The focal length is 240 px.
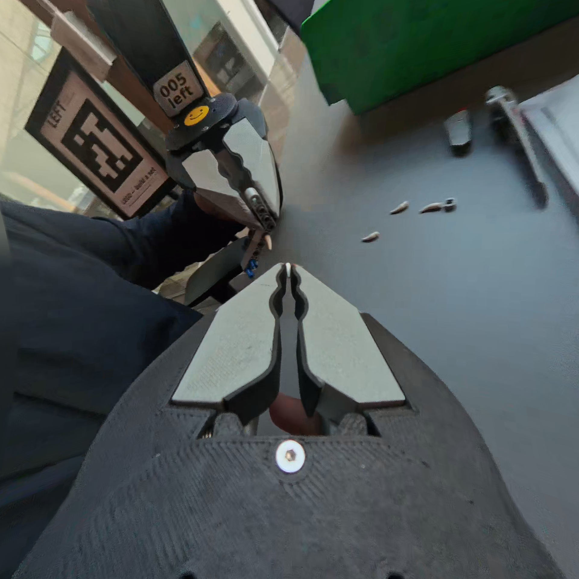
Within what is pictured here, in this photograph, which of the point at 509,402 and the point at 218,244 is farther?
the point at 218,244

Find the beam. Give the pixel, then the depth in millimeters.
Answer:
(261, 209), 154 millimeters

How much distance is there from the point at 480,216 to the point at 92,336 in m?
0.360

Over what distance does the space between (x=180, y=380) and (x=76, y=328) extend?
26.3 centimetres

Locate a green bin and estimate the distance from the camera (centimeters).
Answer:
(438, 47), 20.6 centimeters

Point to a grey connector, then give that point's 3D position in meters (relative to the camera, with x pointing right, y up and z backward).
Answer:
(450, 204), at (0.108, 0.057, -0.162)

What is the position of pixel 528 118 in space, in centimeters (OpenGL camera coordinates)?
(14.8, 10.6, -15.1)

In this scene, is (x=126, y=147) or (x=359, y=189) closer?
(x=359, y=189)

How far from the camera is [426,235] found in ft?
0.549

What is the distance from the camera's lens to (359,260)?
193 millimetres

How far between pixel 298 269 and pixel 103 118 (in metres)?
0.732

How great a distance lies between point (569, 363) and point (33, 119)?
3.219 ft

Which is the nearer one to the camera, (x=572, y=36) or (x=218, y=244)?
(x=572, y=36)

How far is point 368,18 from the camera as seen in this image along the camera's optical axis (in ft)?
0.654

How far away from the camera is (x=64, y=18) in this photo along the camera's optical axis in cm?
55.3

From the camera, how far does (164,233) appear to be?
1.234 ft

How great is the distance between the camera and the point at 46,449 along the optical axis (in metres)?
0.200

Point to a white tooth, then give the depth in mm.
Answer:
[268,242], 173 mm

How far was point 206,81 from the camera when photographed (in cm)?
121.8

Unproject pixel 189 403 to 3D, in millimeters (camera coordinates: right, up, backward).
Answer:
(-26, -30, -64)

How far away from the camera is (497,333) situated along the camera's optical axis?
0.121 metres
